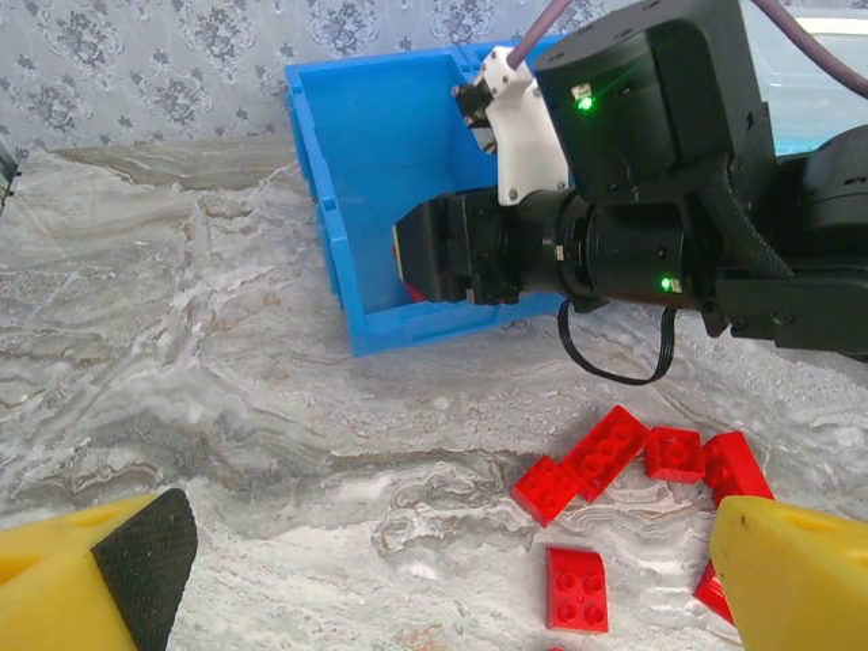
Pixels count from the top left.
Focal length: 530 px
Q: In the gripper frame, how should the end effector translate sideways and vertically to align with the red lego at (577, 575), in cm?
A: 7.8 cm to the right; 19.8 cm down.
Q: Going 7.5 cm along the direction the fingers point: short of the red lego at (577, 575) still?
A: Yep.
